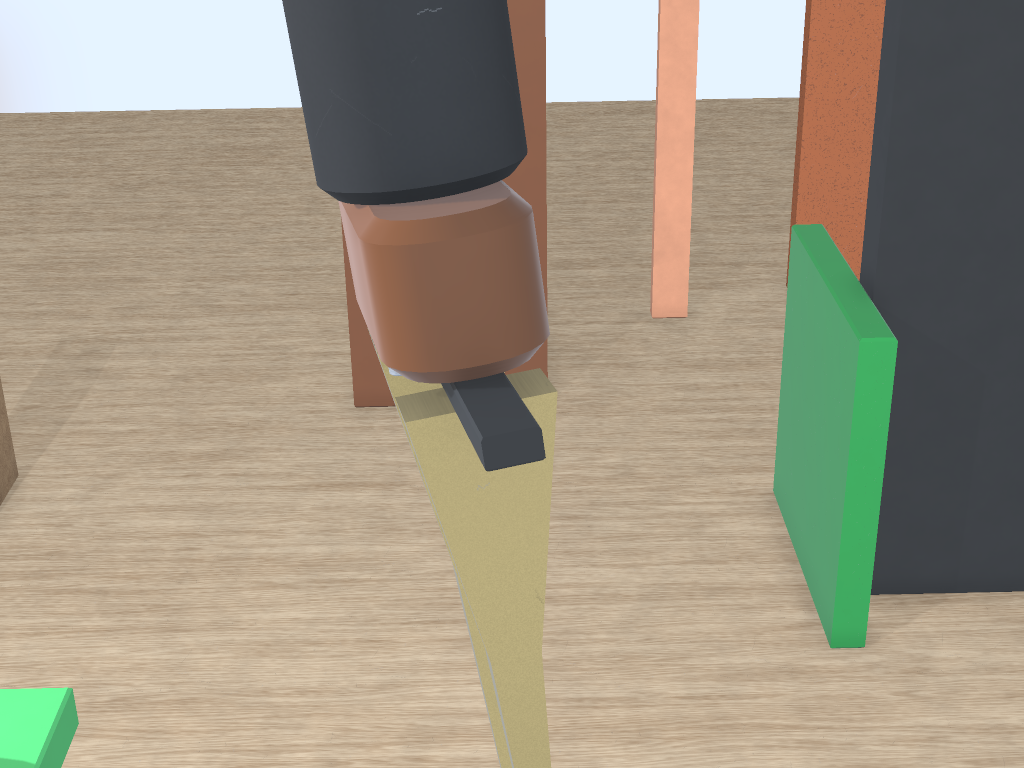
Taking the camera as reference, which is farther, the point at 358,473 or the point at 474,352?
the point at 358,473

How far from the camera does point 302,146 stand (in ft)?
15.188

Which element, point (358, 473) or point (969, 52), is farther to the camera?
point (358, 473)

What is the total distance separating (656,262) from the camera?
10.600 ft

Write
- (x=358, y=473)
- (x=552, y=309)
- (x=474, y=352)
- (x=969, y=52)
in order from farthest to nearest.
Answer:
(x=552, y=309), (x=358, y=473), (x=969, y=52), (x=474, y=352)

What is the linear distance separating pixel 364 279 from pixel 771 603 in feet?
6.762

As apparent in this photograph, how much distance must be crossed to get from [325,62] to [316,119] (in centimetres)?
1.2

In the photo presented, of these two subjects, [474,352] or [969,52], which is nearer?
[474,352]

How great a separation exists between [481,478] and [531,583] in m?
0.027

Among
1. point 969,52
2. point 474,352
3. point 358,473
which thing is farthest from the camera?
point 358,473

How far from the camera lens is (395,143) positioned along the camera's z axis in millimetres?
258

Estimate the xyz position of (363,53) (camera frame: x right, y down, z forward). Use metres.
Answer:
(-0.026, -0.058, 0.253)

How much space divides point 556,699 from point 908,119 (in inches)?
36.91

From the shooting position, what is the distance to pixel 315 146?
26.9cm

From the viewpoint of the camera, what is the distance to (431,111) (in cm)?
25.6

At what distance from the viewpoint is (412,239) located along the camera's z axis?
24.8 cm

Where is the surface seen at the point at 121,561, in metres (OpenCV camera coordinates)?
(-0.649, 0.295, 2.390)

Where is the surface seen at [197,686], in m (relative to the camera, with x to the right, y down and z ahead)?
(-0.455, 0.438, 2.081)

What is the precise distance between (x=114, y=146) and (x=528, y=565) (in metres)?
4.642

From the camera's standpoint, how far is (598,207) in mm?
4023

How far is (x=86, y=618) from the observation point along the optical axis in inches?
88.24

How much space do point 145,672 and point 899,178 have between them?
129.0 centimetres

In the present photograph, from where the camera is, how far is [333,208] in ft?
13.295
